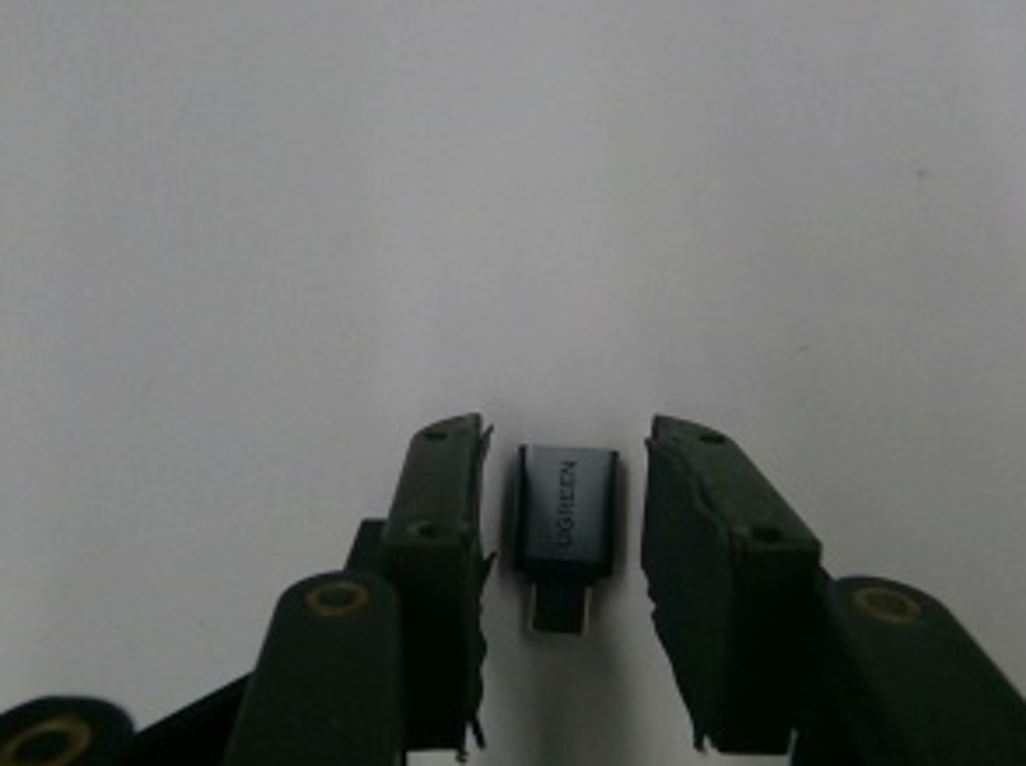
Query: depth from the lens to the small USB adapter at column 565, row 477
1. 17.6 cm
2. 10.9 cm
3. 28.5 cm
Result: 2. 10.9 cm
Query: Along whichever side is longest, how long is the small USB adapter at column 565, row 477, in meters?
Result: 0.026 m
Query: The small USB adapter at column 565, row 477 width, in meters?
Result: 0.014 m
